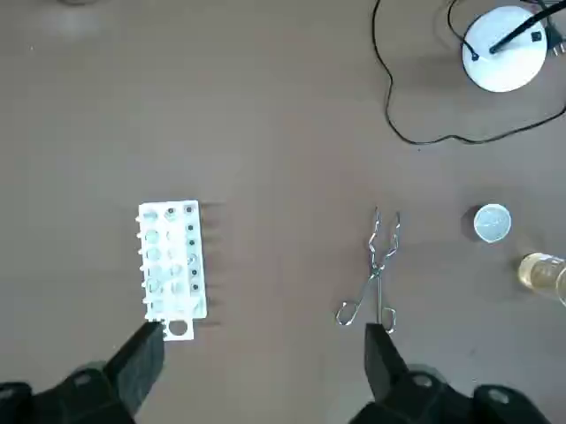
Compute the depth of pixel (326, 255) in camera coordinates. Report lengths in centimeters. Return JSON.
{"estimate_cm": 63.1}
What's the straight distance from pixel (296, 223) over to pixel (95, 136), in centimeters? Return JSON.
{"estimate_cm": 39.6}
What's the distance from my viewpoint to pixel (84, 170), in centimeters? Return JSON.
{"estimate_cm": 62.0}
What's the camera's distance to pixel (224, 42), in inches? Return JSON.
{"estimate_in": 23.4}
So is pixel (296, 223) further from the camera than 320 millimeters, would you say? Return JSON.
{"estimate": true}
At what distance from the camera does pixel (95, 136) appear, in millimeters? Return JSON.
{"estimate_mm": 614}
